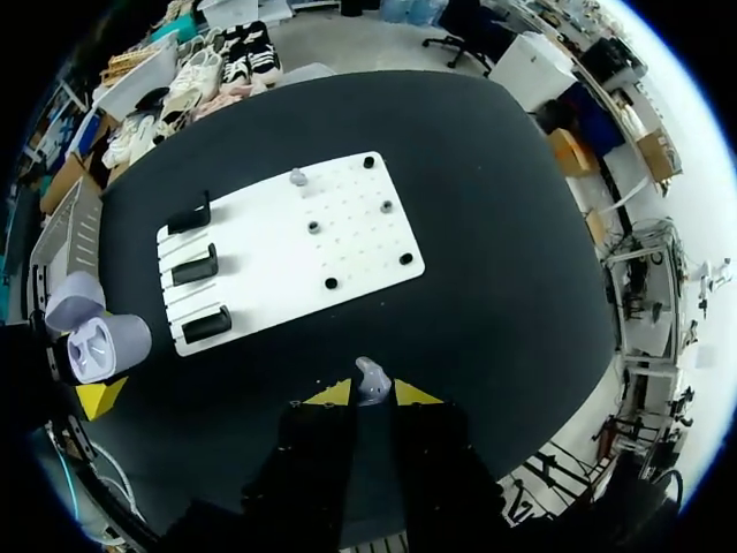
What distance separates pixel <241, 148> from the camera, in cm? roughly 24.4 centimetres
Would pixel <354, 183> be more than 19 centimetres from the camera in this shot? yes
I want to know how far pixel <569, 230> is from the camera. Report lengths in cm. roughly 31.6 centimetres
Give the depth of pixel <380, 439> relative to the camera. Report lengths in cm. roughly 24.0 centimetres
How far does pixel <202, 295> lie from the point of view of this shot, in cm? roughly 21.7 centimetres
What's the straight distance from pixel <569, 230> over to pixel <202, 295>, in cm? roughly 55.1 centimetres
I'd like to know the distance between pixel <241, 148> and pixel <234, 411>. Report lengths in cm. roughly 32.5 centimetres
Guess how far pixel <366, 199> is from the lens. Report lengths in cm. roughly 25.3 centimetres
